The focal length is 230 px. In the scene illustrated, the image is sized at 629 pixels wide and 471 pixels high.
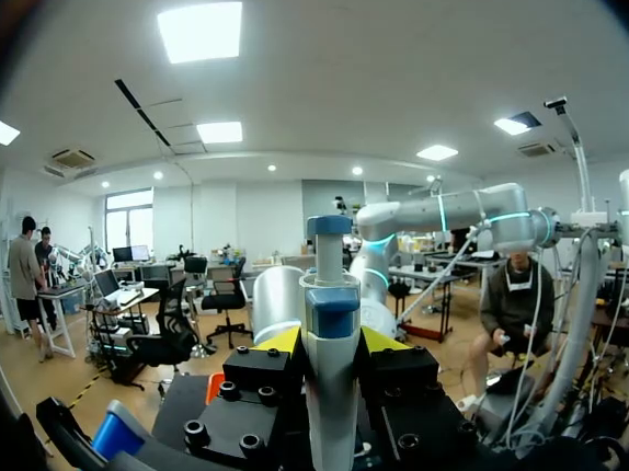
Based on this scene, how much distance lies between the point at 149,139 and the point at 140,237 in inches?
116.49

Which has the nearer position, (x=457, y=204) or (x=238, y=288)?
(x=457, y=204)

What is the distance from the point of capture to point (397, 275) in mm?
2488

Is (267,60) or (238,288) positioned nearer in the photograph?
(267,60)

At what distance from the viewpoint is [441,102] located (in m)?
2.083

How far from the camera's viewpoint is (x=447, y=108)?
2.202 metres

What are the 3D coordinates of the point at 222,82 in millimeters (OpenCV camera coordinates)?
(-879, -1432, 1717)

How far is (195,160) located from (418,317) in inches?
167.60

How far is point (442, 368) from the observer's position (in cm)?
155.5

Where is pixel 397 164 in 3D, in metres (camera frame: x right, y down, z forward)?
(1.722, -1.501, 4.525)

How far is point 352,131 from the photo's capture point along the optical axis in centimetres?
314.5

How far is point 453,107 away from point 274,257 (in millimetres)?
3507

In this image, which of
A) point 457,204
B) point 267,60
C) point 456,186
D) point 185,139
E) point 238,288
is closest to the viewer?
point 457,204

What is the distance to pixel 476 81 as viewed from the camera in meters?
1.507

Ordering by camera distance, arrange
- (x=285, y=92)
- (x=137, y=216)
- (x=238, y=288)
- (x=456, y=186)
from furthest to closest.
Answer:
(x=456, y=186) > (x=137, y=216) > (x=238, y=288) > (x=285, y=92)

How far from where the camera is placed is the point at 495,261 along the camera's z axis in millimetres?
2517

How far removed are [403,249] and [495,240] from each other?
4.103 meters

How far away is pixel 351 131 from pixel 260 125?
131.8cm

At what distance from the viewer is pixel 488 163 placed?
4065 millimetres

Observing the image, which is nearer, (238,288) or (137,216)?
(238,288)

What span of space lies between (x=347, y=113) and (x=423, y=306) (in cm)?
306.1

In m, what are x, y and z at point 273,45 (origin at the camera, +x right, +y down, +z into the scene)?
(-0.343, -1.464, 1.328)

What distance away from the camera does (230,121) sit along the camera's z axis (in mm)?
2533
